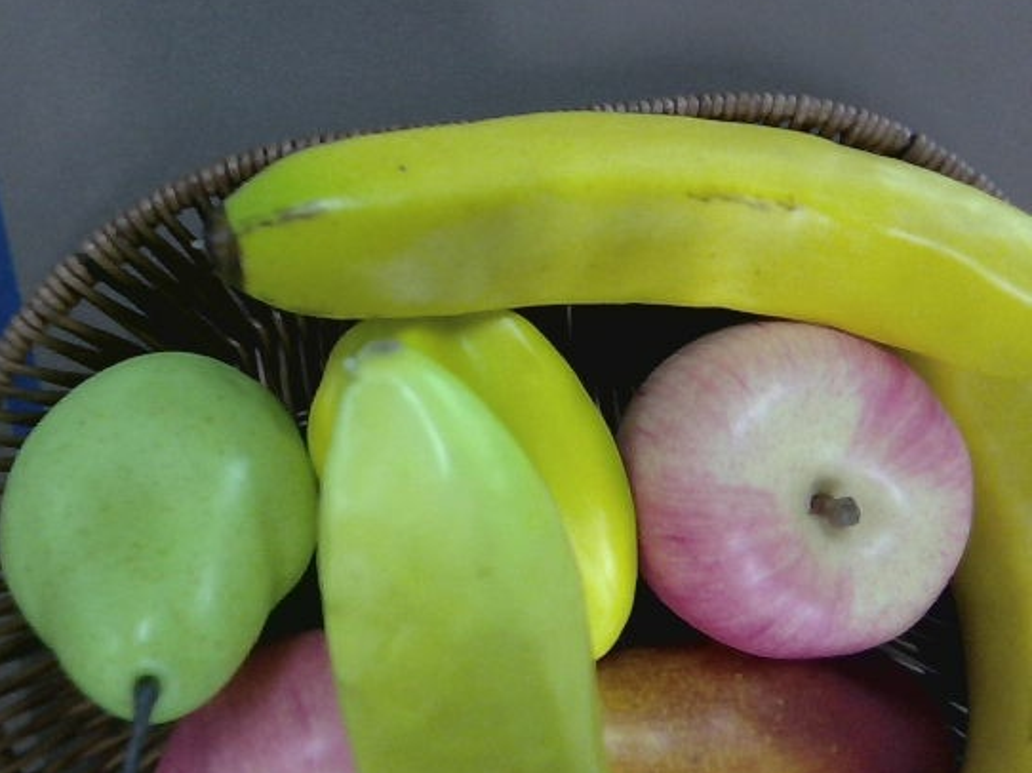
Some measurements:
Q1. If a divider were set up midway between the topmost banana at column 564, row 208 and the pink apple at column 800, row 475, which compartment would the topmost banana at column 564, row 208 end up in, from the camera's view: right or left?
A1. Left.

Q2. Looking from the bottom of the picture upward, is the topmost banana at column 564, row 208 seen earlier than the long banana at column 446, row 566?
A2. No.

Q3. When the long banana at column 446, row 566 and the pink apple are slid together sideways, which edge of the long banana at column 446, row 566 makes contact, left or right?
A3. Right.

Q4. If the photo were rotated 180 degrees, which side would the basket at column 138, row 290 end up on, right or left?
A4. Right.

